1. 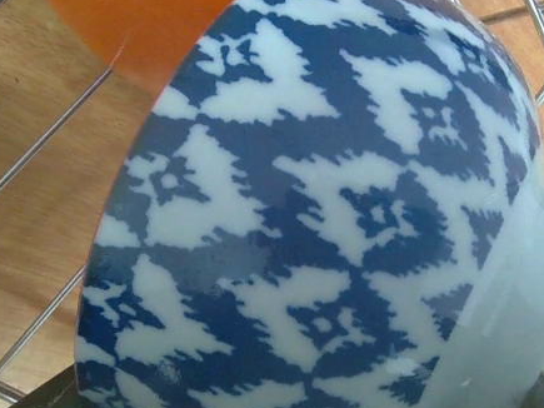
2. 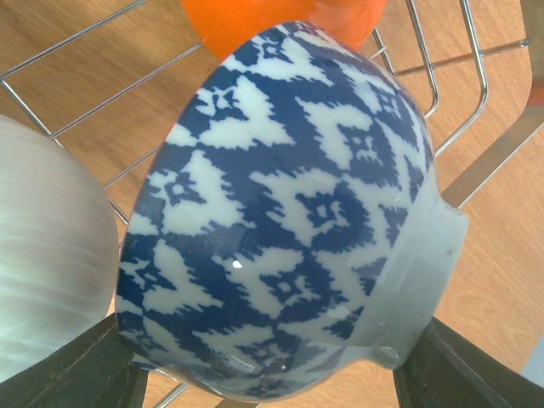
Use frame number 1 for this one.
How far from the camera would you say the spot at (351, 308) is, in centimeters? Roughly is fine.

Approximately 6 centimetres.

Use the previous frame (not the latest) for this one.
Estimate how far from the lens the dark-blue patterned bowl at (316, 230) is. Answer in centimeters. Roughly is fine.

Approximately 6 centimetres.

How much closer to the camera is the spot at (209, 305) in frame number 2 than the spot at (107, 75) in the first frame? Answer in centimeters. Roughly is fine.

10 centimetres.

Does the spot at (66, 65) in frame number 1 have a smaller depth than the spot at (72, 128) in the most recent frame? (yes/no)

Yes.

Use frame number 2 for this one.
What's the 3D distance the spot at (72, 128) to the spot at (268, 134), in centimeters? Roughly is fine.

Approximately 16 centimetres.

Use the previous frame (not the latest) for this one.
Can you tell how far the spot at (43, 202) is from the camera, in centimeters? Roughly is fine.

Approximately 16 centimetres.

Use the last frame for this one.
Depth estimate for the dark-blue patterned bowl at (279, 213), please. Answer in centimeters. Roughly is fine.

Approximately 6 centimetres.

